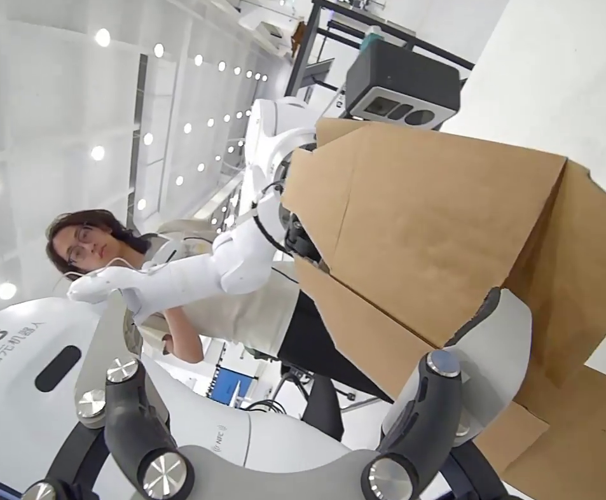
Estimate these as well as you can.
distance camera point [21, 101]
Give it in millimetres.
That's 2860 millimetres.
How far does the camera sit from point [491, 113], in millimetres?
Maybe 491 millimetres.
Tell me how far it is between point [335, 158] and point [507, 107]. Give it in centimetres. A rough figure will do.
It's about 42 centimetres.
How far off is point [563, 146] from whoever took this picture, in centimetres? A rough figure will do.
32 centimetres or so.
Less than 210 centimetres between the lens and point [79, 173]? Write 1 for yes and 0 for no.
0
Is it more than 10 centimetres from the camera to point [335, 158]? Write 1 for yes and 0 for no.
1
